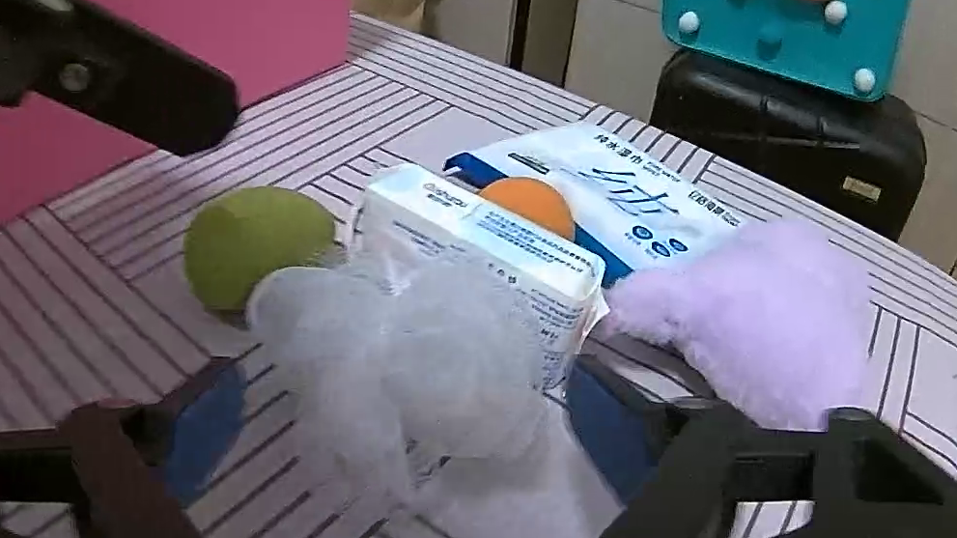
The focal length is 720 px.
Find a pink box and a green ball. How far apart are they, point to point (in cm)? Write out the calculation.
Pink box: pixel (181, 4), depth ≈ 29.4 cm
Green ball: pixel (258, 245), depth ≈ 21.8 cm
Difference across the image ≈ 11.3 cm
Depth difference = 29.4 - 21.8 = 7.6 cm
Distance = sqrt(difference across the image^2 + depth difference^2) = sqrt(11.3^2 + 7.6^2) = 13.6 cm
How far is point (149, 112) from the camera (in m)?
0.127
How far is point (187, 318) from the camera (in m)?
0.232
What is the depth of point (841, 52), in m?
0.700
